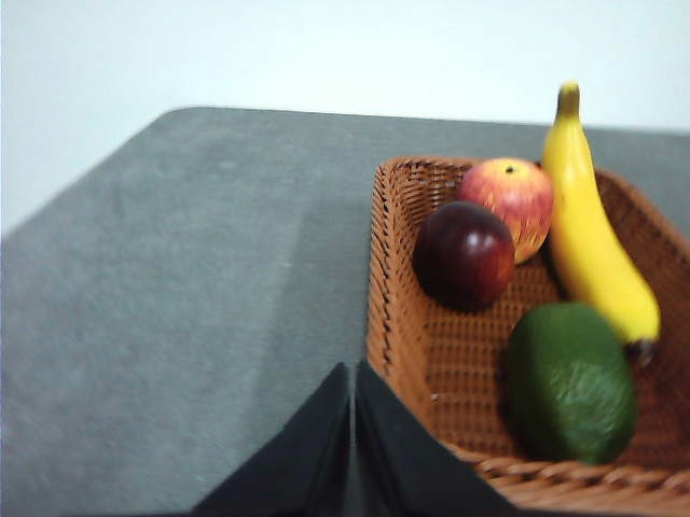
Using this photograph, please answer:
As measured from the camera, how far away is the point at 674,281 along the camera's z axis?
0.295 meters

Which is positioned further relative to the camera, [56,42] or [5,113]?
[5,113]

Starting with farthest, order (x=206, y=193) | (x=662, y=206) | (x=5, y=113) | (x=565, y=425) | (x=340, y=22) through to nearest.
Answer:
(x=5, y=113) → (x=340, y=22) → (x=662, y=206) → (x=206, y=193) → (x=565, y=425)

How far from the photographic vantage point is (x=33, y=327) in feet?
0.971

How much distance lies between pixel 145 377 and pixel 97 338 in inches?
1.86

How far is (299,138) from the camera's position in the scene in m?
0.612

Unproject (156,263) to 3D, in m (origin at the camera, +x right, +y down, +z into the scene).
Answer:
(-0.143, 0.003, 0.359)

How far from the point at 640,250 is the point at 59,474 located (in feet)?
1.173

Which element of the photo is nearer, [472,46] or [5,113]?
[472,46]

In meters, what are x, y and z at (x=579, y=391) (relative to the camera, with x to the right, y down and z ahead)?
(0.096, 0.056, 0.208)

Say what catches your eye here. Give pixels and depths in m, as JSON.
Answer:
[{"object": "avocado", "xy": [569, 381], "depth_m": 0.211}, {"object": "banana", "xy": [593, 233], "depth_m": 0.324}, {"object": "red-yellow apple", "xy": [510, 200], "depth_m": 0.328}, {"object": "dark red-purple fruit", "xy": [463, 256], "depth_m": 0.294}, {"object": "wicker basket", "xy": [401, 324], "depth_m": 0.243}]

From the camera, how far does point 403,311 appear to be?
0.261 m

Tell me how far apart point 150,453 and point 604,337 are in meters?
0.218

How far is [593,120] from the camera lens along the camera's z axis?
0.700 m

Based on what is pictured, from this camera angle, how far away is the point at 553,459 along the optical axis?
21.1cm

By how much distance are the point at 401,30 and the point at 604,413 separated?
1.852ft

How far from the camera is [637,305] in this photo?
27.5cm

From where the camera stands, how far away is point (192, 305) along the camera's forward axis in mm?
322
